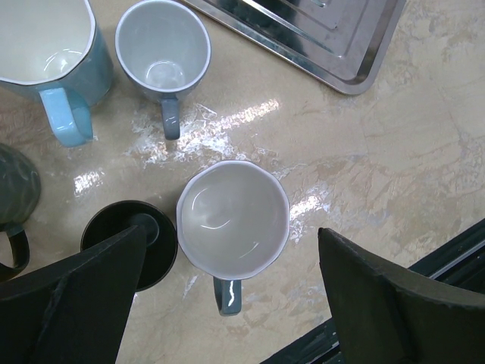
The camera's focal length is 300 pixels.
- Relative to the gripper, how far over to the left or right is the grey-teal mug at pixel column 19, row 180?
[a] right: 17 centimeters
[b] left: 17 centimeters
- b
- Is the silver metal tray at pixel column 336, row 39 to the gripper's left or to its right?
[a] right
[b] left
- a
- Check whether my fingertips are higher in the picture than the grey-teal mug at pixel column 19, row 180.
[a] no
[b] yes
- a
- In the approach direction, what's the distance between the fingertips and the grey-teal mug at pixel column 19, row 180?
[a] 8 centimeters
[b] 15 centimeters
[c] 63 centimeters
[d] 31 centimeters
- a
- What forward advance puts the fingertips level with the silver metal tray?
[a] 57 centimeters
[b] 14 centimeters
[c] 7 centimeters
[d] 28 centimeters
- d
